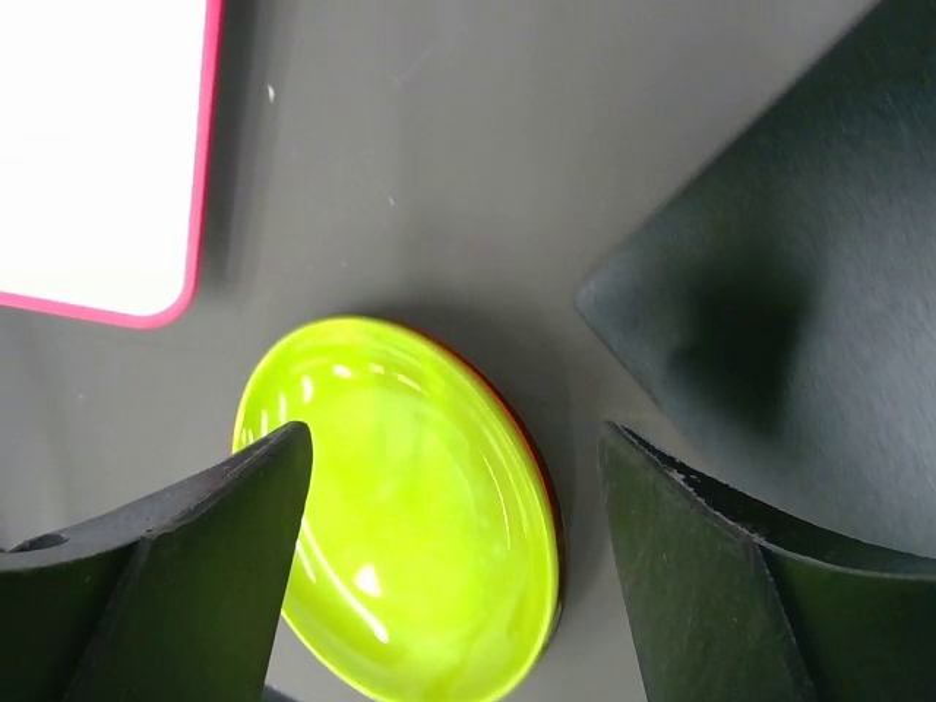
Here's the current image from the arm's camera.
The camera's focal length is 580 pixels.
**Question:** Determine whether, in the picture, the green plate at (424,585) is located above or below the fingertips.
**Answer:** below

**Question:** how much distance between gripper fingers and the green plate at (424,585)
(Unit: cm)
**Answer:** 10.4

